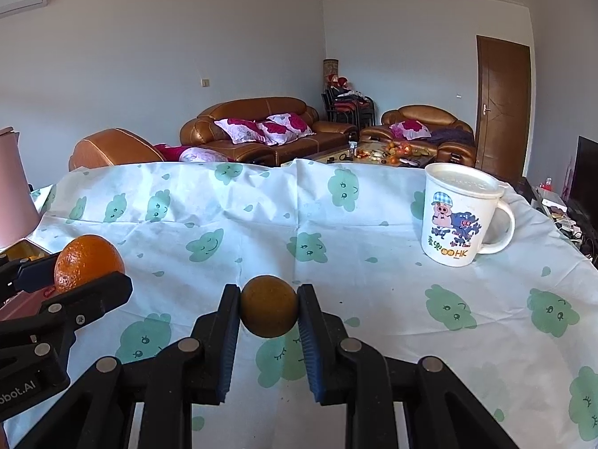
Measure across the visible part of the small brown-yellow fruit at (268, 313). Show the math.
Physical size ≈ 2.7 cm
Endpoints: (268, 338), (270, 275)
Size in pixels = sqrt((270 - 268)^2 + (338 - 275)^2) = 63 px
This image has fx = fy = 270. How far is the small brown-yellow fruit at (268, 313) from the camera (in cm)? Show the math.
Depth = focal length * physical size / size in pixels = 270 * 2.7 / 63 = 11.6 cm
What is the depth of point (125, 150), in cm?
124.2
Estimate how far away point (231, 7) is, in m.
2.575
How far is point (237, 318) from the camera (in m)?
0.104
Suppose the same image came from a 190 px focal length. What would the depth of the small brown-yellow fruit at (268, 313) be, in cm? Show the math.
Depth = focal length * physical size / size in pixels = 190 * 2.7 / 63 = 8.1 cm
